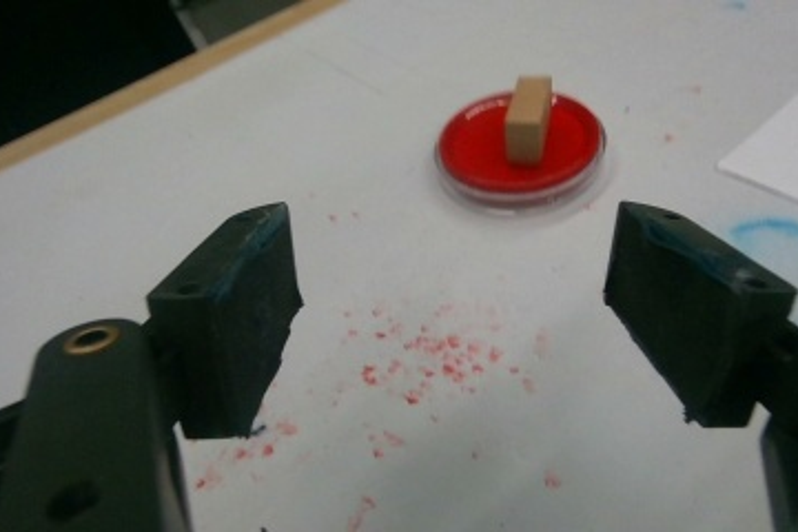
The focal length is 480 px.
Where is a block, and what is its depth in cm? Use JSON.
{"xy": [528, 123], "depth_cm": 19.6}
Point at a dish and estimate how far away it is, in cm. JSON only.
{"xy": [468, 156], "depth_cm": 22.7}
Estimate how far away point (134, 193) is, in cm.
28.4
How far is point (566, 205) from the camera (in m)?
0.21
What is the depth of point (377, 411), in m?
0.17
